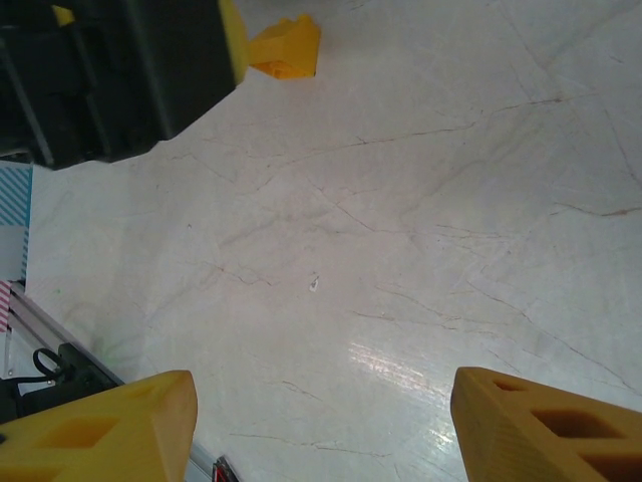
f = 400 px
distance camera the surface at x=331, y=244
The surface at x=331, y=244 sits 24.2cm from the camera.
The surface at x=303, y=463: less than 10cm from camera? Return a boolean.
False
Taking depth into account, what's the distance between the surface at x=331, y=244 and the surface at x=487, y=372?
The distance from the surface at x=331, y=244 to the surface at x=487, y=372 is 16.1cm.
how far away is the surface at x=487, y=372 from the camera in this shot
Along the camera's viewing axis, the surface at x=487, y=372 is 8.6cm out.
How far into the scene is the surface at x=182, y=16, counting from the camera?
Seen from the camera, the surface at x=182, y=16 lies at a depth of 13.5cm.
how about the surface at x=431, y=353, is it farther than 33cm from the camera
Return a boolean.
False
